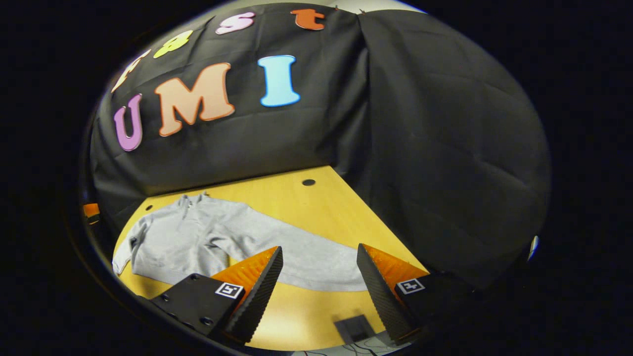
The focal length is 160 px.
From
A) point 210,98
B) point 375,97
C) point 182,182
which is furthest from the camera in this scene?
point 375,97

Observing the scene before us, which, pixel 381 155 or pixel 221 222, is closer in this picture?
pixel 221 222

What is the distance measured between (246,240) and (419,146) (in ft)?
2.431

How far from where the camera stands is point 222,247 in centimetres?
29.1

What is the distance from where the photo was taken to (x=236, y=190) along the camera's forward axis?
61.9 centimetres

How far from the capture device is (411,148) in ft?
2.002

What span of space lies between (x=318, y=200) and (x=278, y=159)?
0.318 meters

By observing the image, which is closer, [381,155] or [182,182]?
[182,182]

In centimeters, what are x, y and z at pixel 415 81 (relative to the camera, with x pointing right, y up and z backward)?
(41.4, 48.2, -44.1)

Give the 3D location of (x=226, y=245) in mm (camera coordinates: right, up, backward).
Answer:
(-216, -170, -303)

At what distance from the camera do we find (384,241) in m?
0.343

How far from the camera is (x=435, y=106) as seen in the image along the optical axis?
1.377 feet

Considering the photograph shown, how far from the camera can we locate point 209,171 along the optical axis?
619 mm

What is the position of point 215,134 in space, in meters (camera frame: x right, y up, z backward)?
(-0.437, 0.234, -0.553)

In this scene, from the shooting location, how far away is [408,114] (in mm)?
558

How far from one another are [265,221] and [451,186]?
69.7cm

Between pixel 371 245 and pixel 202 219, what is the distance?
0.528m

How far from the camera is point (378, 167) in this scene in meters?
0.860

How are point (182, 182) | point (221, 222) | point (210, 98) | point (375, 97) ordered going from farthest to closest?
point (375, 97), point (182, 182), point (210, 98), point (221, 222)

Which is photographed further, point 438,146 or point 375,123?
point 375,123

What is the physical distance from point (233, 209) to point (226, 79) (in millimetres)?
607

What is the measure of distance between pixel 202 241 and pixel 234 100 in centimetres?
60.3

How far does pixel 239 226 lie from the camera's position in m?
0.385
